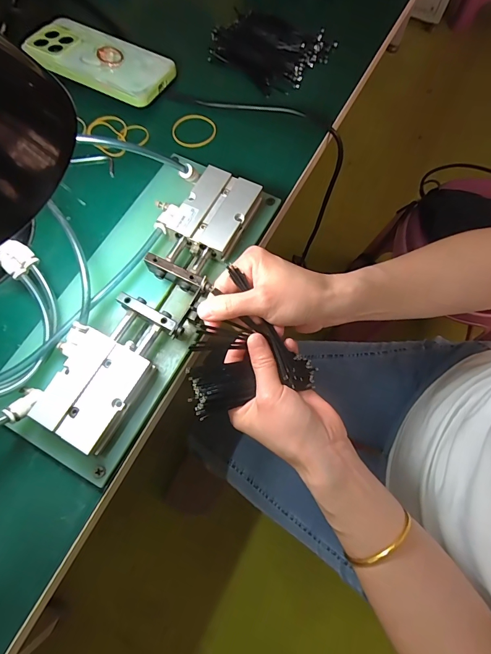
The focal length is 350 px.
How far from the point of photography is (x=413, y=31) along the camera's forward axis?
1432mm

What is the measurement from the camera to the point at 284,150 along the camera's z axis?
0.354 metres

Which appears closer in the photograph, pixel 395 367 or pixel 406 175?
pixel 395 367

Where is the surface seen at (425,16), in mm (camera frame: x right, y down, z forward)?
(762, -1318, 1489)

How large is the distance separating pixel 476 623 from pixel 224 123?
1.562 feet

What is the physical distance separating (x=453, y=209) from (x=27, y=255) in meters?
0.682

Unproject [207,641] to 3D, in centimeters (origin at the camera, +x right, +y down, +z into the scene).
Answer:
(-9.3, 77.1, 85.9)

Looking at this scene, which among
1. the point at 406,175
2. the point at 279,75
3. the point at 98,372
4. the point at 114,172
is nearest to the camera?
the point at 98,372

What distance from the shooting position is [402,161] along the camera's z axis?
4.352 feet

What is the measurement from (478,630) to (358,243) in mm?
1193

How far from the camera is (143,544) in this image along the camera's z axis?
0.880 m

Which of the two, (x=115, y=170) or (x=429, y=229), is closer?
(x=115, y=170)

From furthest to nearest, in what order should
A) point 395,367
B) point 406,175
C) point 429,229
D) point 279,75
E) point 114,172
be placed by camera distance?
point 406,175
point 429,229
point 395,367
point 279,75
point 114,172

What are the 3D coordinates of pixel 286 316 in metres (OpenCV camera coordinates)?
(0.031, -0.008, 0.265)

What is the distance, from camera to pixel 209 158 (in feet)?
1.181

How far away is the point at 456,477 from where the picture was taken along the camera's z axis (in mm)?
305

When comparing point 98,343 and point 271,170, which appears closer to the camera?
point 98,343

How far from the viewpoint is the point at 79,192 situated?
1.126 ft

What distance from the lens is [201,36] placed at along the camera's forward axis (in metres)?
0.579

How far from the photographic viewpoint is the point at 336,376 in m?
0.501

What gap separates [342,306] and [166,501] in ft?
2.658

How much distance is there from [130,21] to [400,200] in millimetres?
1100

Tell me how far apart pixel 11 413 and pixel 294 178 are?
0.307 metres
